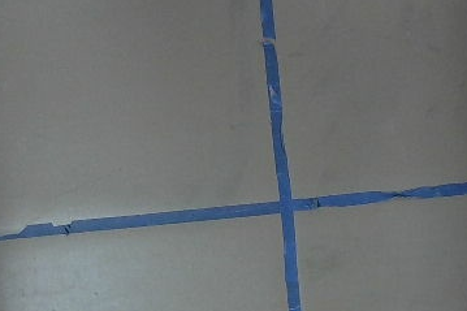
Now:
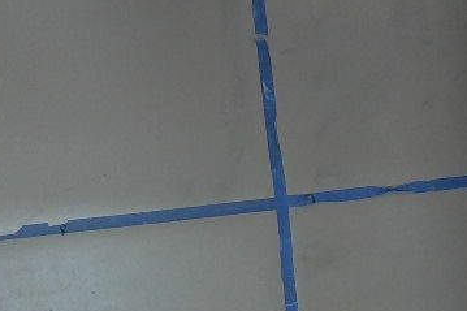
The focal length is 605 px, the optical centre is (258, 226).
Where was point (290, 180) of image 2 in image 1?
[296, 183]
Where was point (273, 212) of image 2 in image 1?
[278, 216]
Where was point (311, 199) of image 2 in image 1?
[316, 203]
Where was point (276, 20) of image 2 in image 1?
[284, 23]
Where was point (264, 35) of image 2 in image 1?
[272, 39]
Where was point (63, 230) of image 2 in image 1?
[67, 231]
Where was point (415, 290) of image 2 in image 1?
[419, 296]
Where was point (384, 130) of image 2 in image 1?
[390, 135]
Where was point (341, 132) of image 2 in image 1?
[347, 136]
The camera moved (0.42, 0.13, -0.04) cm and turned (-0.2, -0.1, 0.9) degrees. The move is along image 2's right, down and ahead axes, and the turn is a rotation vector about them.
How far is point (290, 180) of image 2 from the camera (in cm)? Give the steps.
In image 1: (296, 183)
Lens distortion: small
With the camera's turn undone = (296, 183) rotated by (0.2, 0.1, -0.9) degrees = (296, 180)
Shift in x = 296 - 290 = 6 px, too small to triangulate
Depth: about 49.3 cm
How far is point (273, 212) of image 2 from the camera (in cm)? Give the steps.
In image 1: (278, 216)
Lens distortion: small
With the camera's turn undone = (278, 216) rotated by (0.2, 0.1, -0.9) degrees = (279, 214)
Shift in x = 279 - 273 = 6 px, too small to triangulate
Depth: about 49.5 cm
